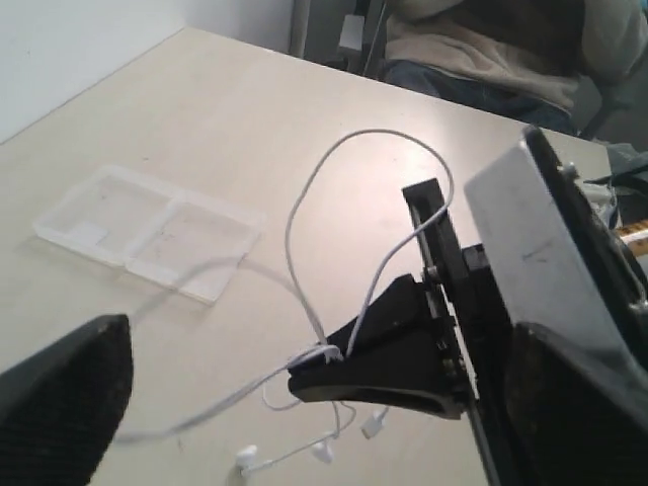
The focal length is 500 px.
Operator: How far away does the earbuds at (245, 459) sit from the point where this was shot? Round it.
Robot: 34 cm
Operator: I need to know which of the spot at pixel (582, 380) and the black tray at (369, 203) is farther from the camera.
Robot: I can't tell, because I don't see any black tray.
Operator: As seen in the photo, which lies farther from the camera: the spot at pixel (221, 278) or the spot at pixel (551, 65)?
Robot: the spot at pixel (551, 65)
